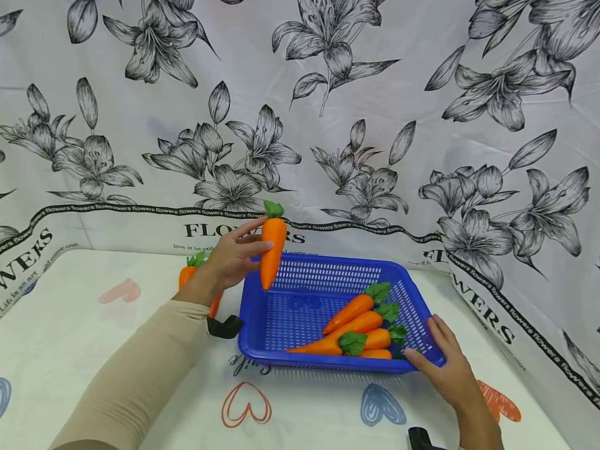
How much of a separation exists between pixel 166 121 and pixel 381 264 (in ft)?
1.839

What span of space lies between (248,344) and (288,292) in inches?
9.35

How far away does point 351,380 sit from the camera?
53.8 centimetres

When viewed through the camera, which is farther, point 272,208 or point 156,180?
point 156,180

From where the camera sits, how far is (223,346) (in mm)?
537

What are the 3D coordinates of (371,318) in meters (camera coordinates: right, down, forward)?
(0.144, 0.213, 0.618)

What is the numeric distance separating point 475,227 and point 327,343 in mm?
400

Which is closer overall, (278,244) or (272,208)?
(278,244)

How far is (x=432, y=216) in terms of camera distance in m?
0.709

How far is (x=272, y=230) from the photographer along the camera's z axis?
0.484 m

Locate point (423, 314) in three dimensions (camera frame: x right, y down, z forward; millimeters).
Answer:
(226, 183, 568)

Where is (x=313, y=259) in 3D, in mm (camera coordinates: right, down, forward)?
(29, 90, 693)

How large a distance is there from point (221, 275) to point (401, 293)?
39.9 cm

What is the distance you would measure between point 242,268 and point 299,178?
0.264 meters

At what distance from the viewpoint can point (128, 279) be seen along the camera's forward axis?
0.636 m

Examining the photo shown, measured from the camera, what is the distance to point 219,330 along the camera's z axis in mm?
412

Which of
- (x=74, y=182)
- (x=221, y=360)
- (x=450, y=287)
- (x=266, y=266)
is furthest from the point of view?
(x=450, y=287)

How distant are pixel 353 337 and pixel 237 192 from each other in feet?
1.318

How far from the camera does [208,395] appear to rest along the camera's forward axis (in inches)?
18.29

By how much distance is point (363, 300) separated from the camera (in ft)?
2.156

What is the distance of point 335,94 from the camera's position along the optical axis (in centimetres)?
54.5

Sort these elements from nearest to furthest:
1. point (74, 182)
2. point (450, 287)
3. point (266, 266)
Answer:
point (266, 266), point (74, 182), point (450, 287)

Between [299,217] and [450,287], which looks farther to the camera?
[450,287]
